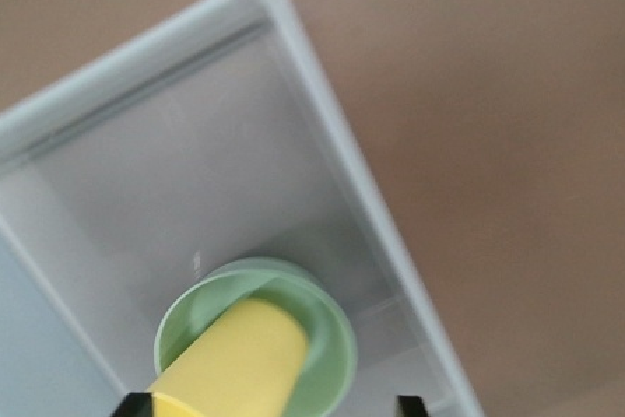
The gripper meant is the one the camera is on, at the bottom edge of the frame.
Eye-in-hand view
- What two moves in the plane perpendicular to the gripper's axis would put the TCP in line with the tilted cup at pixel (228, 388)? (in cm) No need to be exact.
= 3 to the left, 3 down
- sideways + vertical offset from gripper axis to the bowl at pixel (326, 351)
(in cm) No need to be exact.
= 2 to the right, 5 down
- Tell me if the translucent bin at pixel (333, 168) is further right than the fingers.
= Yes.
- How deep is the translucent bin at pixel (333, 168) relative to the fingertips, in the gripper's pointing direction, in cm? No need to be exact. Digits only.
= 18
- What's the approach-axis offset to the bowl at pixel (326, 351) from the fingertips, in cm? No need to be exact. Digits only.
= 18
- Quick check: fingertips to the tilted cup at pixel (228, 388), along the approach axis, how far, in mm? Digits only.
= 97
